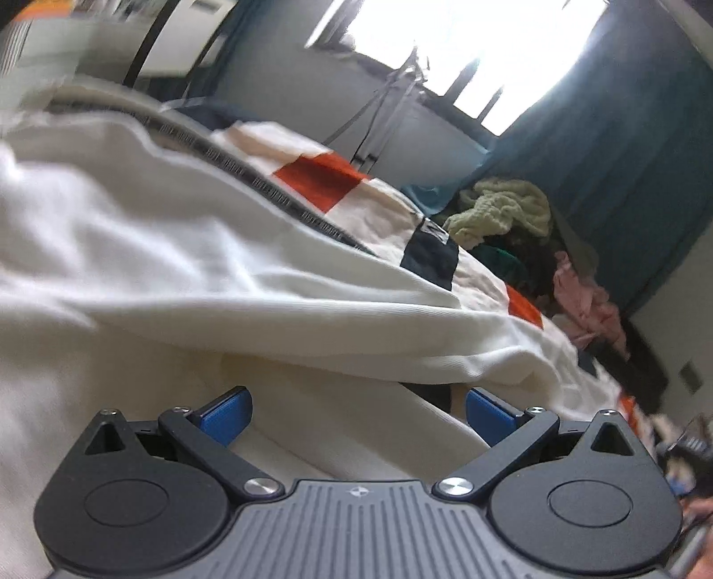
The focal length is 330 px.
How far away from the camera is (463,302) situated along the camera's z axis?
463 millimetres

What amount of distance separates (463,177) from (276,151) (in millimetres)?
1278

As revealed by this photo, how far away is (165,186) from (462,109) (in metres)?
1.690

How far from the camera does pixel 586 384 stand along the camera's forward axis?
514 millimetres

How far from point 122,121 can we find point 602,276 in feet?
6.813

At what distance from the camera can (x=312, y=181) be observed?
16.57 inches

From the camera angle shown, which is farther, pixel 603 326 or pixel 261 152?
pixel 603 326

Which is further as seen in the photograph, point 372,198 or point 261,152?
point 372,198

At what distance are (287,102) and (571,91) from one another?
1389mm

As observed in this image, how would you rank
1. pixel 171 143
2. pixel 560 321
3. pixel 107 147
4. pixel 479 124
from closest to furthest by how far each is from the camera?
pixel 107 147
pixel 171 143
pixel 560 321
pixel 479 124

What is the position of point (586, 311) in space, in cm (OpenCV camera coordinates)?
(92.8, 0.3, 113.9)

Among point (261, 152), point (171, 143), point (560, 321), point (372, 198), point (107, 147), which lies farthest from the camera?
point (560, 321)

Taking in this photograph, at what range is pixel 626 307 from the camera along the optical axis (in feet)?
5.203

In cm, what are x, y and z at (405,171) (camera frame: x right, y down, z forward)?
(21.4, -66.6, 148.3)

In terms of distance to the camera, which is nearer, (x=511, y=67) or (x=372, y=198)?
(x=372, y=198)

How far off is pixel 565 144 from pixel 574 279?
2.177 ft

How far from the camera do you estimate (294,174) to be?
0.408m

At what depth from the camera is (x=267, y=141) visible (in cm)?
41.8

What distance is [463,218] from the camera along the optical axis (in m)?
1.199

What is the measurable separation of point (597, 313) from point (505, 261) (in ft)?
1.707

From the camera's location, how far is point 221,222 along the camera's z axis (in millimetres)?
223

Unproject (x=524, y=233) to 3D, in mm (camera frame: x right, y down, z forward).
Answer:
(656, -308, 1191)

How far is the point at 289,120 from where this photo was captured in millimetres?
1424
